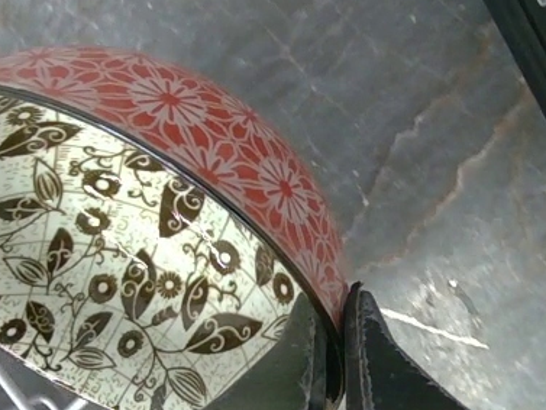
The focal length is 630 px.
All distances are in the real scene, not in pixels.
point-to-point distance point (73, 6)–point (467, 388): 19.8 cm
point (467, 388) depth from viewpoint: 20.4 cm
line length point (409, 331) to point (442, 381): 2.1 cm
